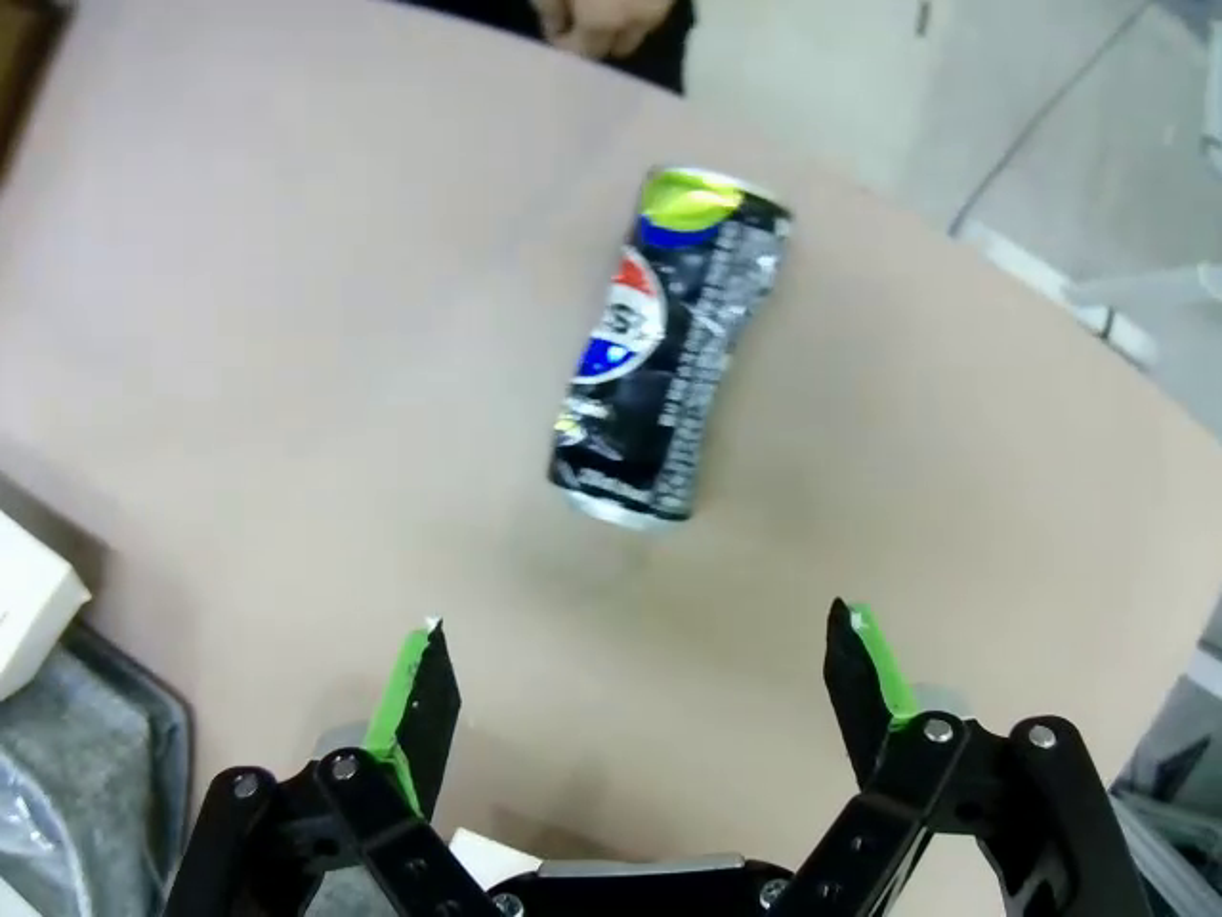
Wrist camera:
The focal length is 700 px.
Question: Teleop here, how wide is the dark blue can located at (667, 348) so I can set the jaws (centimeters)? A rough figure will do. Spell it out.
Answer: Four centimetres

Question: Longest side of the dark blue can located at (667, 348) — how long (centimeters)? A rough figure will do. Spell it out.
Answer: Eleven centimetres

Question: What depth does the camera see the dark blue can located at (667, 348) at (centimeters)? A rough figure will do. Spell it out.
Answer: Twenty-one centimetres

